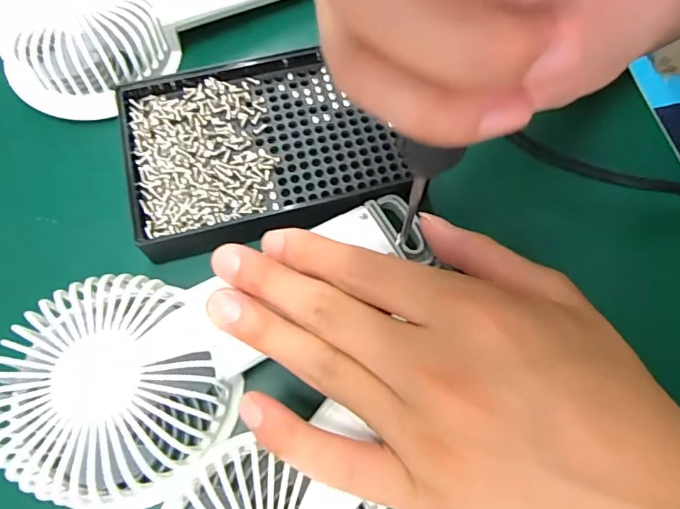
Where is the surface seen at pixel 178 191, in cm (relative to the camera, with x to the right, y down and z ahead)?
(-7.5, -3.0, 21.9)

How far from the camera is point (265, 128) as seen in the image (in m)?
0.234

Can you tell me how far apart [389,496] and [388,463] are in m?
0.010

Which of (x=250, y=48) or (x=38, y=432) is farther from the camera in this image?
(x=250, y=48)

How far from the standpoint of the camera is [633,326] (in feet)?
0.645

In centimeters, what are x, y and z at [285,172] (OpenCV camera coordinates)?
(-2.6, -4.0, 22.6)

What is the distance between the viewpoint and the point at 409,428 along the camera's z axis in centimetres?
15.0

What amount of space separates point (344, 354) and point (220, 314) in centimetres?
4.9

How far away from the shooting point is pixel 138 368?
168 mm

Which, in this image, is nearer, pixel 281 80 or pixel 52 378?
pixel 52 378

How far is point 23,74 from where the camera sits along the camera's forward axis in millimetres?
236

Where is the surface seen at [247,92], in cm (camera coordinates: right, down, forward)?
(-4.8, -8.4, 24.2)

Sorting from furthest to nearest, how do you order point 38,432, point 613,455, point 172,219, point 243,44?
point 243,44, point 172,219, point 38,432, point 613,455

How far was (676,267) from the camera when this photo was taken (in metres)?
0.224

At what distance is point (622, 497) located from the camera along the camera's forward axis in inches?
5.44

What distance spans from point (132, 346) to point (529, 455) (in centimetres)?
13.8

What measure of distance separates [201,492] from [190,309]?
2.65 inches

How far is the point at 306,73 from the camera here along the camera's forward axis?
247 mm

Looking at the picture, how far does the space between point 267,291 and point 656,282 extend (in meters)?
0.182

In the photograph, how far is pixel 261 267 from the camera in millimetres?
179

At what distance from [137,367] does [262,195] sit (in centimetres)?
9.3

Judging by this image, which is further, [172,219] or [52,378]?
[172,219]

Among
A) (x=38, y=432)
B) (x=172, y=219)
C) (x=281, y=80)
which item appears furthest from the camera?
(x=281, y=80)
